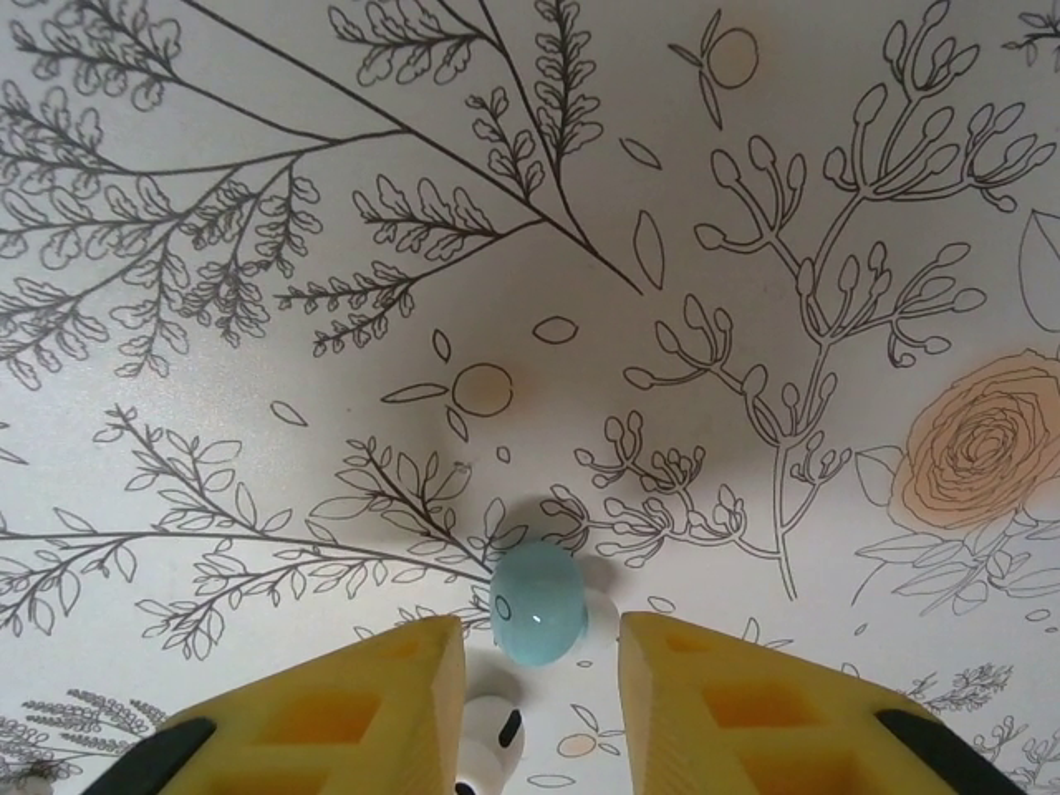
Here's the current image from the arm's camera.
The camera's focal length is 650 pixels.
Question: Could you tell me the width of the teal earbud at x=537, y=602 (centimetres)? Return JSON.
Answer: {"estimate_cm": 1.6}

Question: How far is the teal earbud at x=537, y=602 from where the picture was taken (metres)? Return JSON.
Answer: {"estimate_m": 0.102}

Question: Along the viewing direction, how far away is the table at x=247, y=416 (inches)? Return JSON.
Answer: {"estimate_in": 3.6}

